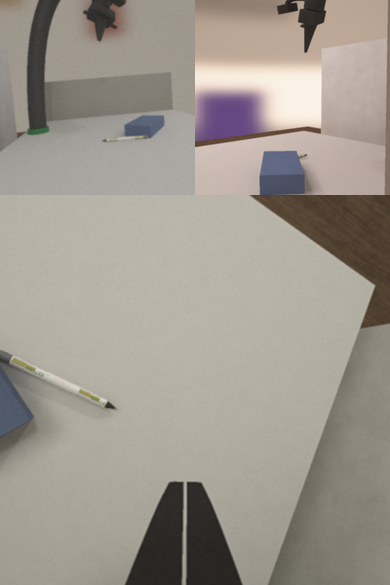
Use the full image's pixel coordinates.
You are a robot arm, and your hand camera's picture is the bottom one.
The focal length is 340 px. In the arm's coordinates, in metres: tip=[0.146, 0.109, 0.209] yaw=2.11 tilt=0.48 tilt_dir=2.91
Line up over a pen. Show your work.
Pen: at (53, 379)
Going straight down, the gripper lands at: (99, 409)
Gap right in the picture ≈ -0.050 m
Gap up in the picture ≈ 0.035 m
Picture right, in the arm's axes = (cos(yaw), sin(yaw)) = (cos(2.11), sin(2.11)) = (-0.513, 0.858)
Picture up, in the arm's axes = (-sin(yaw), cos(yaw)) = (-0.858, -0.513)
Move = gap right × picture right + gap up × picture up = -0.050 × (-0.513, 0.858) + 0.035 × (-0.858, -0.513) = (-0.004, -0.061) m
Goal = tip + move = (0.146, 0.109) + (-0.004, -0.061) = (0.142, 0.048) m
Length of the move = √((-0.004)² + (-0.061)²) = 0.061 m
Lined up before moving (within 0.02 m)? 0.061 ≥ 0.02, so no
